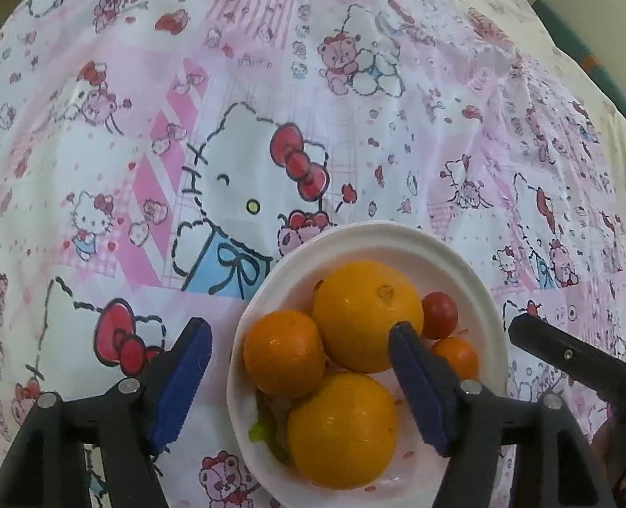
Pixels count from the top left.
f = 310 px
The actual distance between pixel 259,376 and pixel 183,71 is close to 206mm.
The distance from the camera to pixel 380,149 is 219mm.
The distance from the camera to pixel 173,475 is 113mm.
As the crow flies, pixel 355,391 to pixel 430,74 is 346mm.
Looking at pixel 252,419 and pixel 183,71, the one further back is pixel 183,71.
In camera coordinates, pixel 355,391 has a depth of 131mm.
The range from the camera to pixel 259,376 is 129mm.
